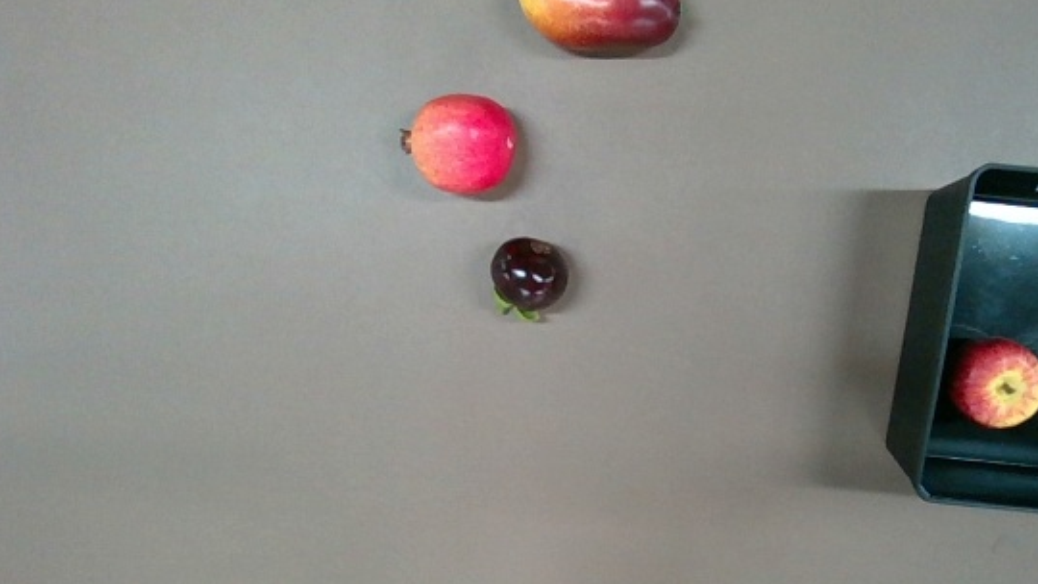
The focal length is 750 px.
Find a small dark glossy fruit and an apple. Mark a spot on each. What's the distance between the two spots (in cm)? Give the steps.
Small dark glossy fruit: pixel (527, 267), depth: about 57.5 cm
Apple: pixel (996, 385), depth: about 56.4 cm
Difference in the image plane: about 36.9 cm
Depth difference = 57.5 - 56.4 = 1.1 cm
Total distance = sqrt(difference in the image plane^2 + depth difference^2) = sqrt(36.9^2 + 1.1^2) = 36.9 cm
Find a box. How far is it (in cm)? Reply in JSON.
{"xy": [1017, 264], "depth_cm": 60.7}
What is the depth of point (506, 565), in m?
0.68
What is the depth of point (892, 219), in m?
0.61
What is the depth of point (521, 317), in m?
0.64
